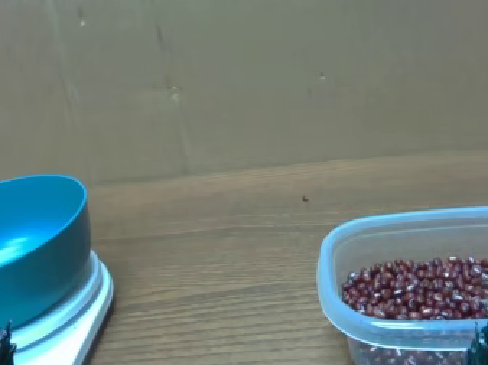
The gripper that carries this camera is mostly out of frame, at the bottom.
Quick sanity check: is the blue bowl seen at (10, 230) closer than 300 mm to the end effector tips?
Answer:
no
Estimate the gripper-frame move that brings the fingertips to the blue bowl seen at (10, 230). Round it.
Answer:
Measured from the fingertips in the gripper's frame, the blue bowl seen at (10, 230) lies 22 cm to the left, 15 cm down and 31 cm forward.
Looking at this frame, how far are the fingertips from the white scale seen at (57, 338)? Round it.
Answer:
Looks like 30 cm.
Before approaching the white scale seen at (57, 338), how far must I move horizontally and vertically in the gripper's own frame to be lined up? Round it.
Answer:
Go 14 cm to the left and 18 cm down.
